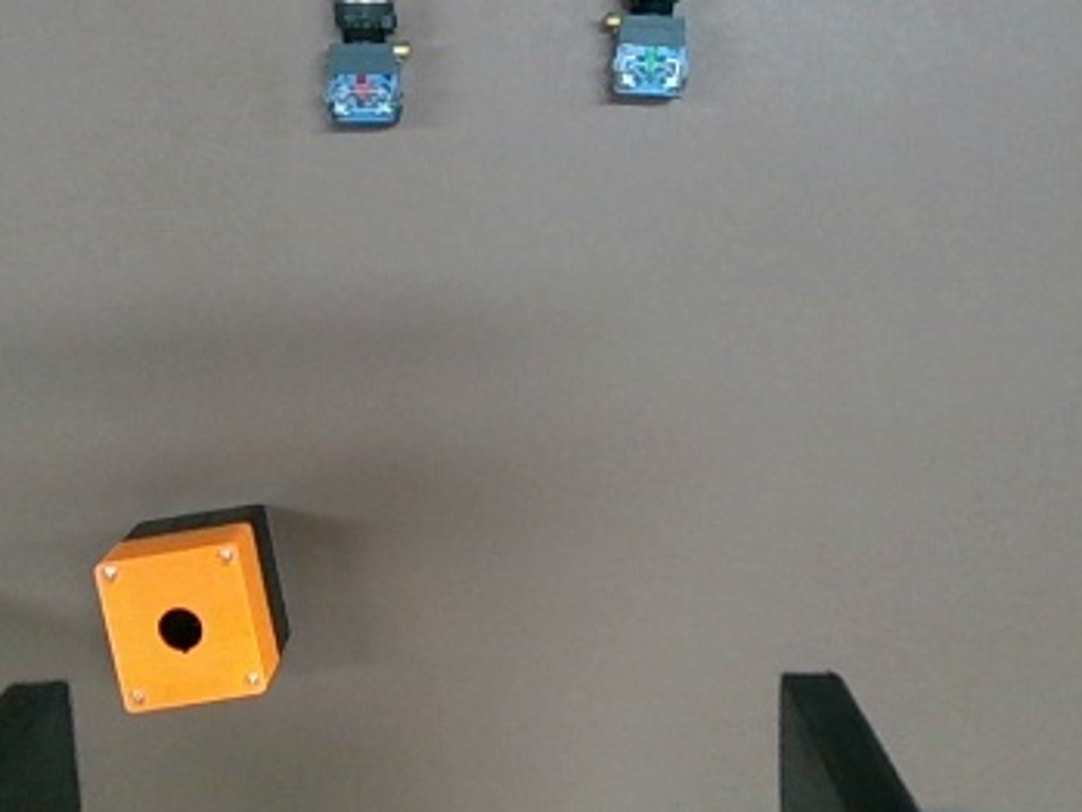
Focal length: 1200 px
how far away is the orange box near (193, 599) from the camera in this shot 0.585m
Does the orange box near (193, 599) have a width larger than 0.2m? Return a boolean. false
